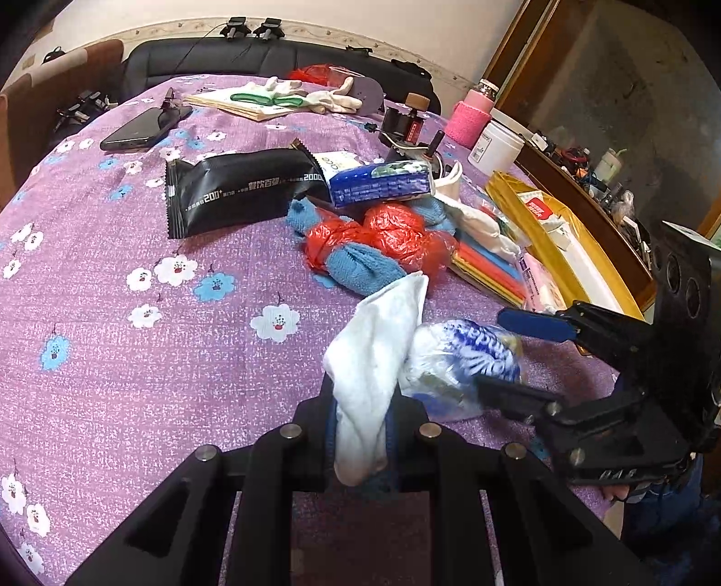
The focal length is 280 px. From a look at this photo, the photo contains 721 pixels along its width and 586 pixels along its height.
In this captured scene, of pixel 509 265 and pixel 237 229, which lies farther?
pixel 509 265

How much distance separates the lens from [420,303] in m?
0.15

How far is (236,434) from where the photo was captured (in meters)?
0.10

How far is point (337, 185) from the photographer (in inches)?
7.57

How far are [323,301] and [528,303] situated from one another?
189mm

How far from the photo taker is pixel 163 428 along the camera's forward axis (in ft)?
0.29

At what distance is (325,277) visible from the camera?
17.5cm

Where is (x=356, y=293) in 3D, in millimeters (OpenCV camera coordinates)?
(-3, 0, 174)

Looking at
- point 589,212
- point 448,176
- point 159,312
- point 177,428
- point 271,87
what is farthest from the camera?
point 589,212

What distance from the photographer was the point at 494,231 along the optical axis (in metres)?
0.21

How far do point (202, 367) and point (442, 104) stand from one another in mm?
2067

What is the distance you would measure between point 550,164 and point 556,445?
49.72 inches

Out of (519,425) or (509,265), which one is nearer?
(519,425)

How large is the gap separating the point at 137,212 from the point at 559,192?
127.3 cm

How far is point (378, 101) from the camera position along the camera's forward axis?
438 mm

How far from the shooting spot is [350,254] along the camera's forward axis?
15.9 cm

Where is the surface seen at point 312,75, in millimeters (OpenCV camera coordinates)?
(-209, -956, 941)

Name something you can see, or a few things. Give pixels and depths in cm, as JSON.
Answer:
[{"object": "table", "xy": [134, 339], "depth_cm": 10.5}, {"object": "white cloth", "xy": [377, 357], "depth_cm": 10.6}]
